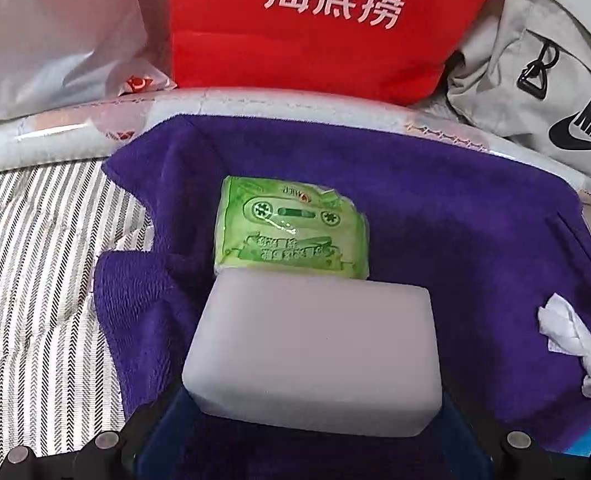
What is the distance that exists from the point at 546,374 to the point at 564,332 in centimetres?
3.5

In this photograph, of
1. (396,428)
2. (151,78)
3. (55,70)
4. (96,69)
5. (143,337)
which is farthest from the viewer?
(151,78)

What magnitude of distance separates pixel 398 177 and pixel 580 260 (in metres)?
0.179

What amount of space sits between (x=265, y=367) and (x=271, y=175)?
12.6 centimetres

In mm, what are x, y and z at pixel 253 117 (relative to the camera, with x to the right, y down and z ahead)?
(-25, -71, 187)

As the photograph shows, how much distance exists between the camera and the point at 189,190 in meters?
0.158

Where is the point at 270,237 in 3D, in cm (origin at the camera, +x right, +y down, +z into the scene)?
(-1.1, -0.1, 15.6)

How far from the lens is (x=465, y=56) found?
253mm

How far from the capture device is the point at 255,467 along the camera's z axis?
115mm

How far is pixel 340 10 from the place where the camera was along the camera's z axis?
0.201m

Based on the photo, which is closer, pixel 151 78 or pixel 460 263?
pixel 460 263

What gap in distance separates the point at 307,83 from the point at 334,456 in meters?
0.255

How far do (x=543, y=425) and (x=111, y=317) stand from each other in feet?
0.797

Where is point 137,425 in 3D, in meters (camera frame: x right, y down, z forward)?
(-0.042, 0.047, 0.072)

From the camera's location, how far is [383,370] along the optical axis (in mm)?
90

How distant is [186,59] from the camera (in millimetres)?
227

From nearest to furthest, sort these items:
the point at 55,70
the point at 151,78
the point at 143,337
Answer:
the point at 143,337
the point at 55,70
the point at 151,78

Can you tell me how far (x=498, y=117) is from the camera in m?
0.269

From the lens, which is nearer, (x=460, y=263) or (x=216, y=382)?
(x=216, y=382)

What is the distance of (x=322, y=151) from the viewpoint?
0.649 ft

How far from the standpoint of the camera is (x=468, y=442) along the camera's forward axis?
0.216ft

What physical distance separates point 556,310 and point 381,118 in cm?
18.5
